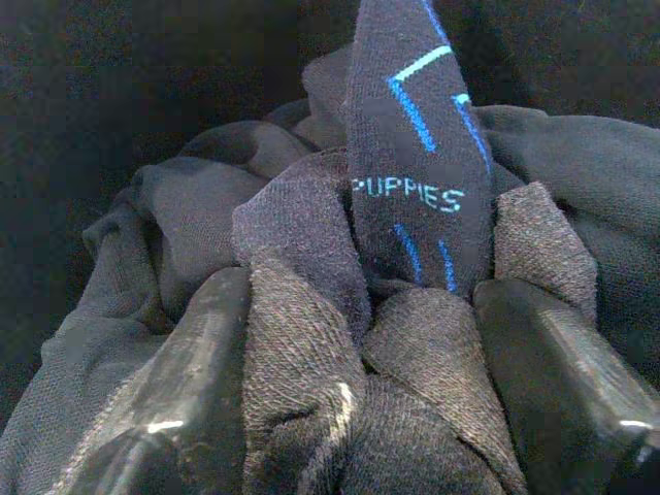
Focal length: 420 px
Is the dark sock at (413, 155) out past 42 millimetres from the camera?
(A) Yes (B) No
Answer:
A
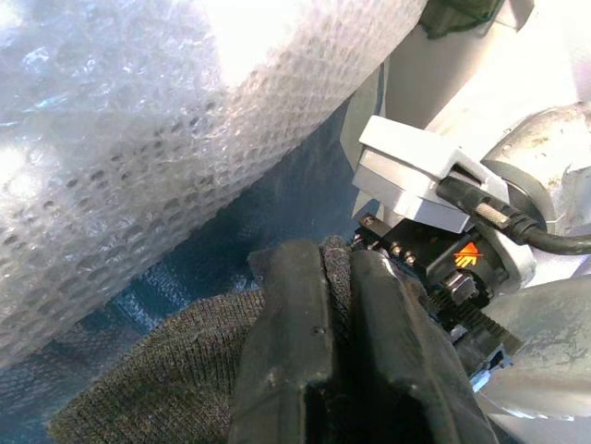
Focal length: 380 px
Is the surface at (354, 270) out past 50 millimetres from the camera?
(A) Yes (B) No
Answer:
A
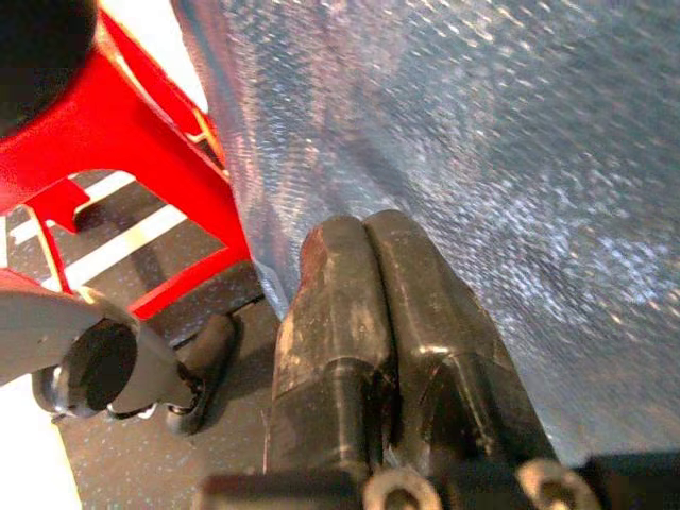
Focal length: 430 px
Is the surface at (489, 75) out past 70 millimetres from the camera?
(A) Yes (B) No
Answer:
A
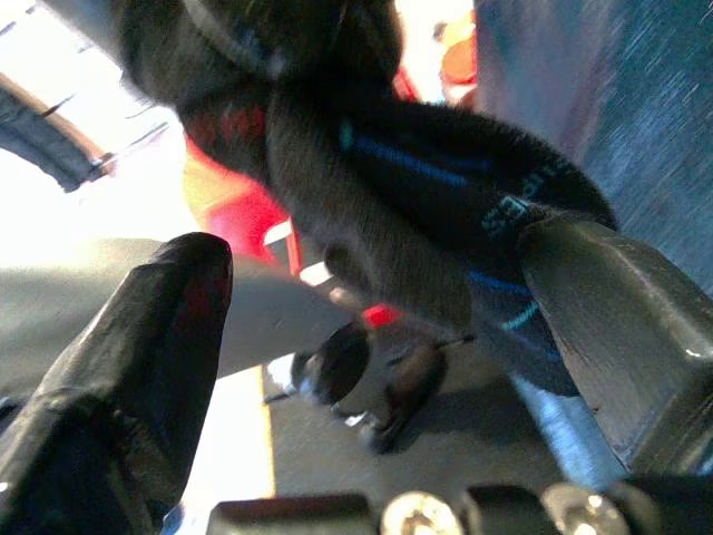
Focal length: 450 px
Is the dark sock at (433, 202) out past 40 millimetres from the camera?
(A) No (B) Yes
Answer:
B
